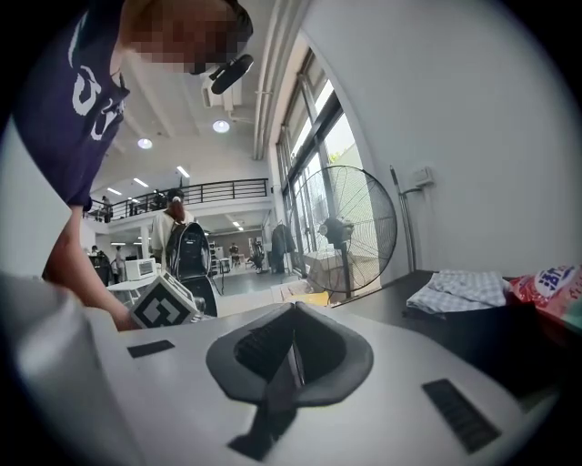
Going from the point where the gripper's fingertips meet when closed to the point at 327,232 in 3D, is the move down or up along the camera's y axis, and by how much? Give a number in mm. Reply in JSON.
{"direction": "up", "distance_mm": 70}

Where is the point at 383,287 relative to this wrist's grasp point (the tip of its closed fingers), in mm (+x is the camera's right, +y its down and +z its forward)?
(277, 104, 252)

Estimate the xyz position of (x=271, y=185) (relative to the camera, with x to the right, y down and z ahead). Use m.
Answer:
(-0.797, -1.759, 4.629)

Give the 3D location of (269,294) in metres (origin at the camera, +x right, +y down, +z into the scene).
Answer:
(-0.520, 1.257, 2.757)

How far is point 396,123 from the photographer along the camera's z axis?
1.832 ft

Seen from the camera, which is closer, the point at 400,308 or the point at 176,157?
the point at 400,308

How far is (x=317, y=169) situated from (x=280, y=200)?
7.951 feet

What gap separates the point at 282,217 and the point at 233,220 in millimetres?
2278

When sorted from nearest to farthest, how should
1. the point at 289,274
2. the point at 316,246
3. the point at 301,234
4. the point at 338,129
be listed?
the point at 338,129, the point at 316,246, the point at 301,234, the point at 289,274

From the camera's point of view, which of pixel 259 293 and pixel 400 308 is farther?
pixel 259 293

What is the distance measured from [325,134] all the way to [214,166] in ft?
15.233

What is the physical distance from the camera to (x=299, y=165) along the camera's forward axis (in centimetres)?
276.8

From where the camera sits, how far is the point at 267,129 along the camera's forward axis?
3930 mm

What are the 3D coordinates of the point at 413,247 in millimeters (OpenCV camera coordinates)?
(616, 61, 577)

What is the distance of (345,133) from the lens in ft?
4.748

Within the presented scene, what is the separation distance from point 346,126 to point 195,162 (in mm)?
5579

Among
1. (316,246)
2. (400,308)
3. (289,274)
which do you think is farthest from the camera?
(289,274)

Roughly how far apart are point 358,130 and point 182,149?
6.442 m

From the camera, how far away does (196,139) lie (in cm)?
415.2

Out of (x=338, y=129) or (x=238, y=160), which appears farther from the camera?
(x=238, y=160)

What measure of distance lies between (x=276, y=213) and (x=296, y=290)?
3.341m

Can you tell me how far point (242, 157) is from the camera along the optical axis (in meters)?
4.861

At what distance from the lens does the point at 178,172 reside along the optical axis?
4.171 meters

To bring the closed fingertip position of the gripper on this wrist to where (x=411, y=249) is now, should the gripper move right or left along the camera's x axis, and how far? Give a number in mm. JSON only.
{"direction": "right", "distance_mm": 609}

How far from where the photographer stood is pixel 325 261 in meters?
1.307

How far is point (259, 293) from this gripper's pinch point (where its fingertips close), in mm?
3125

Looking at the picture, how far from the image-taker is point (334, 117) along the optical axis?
149.9 centimetres
